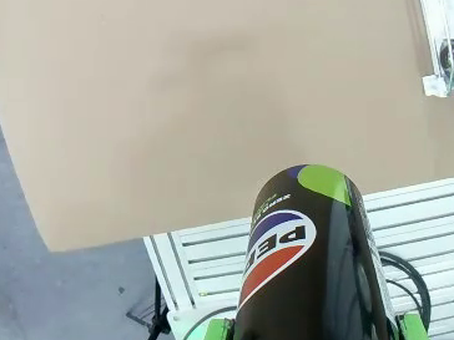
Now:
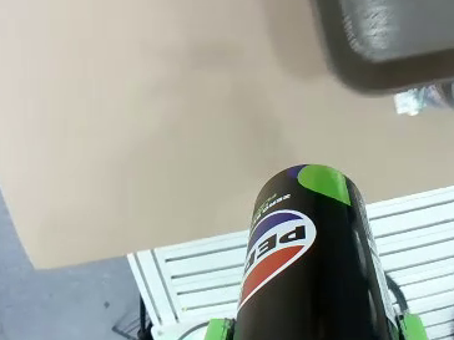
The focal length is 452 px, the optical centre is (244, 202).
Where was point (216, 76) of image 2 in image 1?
[239, 54]
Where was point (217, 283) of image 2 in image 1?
[236, 268]
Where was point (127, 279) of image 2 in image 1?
[144, 263]
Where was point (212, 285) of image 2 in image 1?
[231, 271]
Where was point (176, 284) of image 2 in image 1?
[193, 269]
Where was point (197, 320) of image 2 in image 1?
[214, 306]
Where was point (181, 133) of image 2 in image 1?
[202, 113]
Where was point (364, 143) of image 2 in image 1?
[391, 126]
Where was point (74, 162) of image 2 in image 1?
[90, 142]
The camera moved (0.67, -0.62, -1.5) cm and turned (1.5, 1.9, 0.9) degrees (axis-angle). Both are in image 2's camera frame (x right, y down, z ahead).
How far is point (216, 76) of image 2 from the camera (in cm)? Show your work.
In image 1: (239, 54)
Lens distortion: too large to triangulate
Depth by eye ≈ 44.8 cm
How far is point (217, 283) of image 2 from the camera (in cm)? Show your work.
In image 1: (236, 268)
Lens distortion: small
Without the rotation = (236, 268) rotated by (-1.5, -1.9, -0.9) degrees = (222, 280)
Shift in x = 222 − 217 = 5 px, too small to triangulate
Depth by eye ≈ 69.2 cm
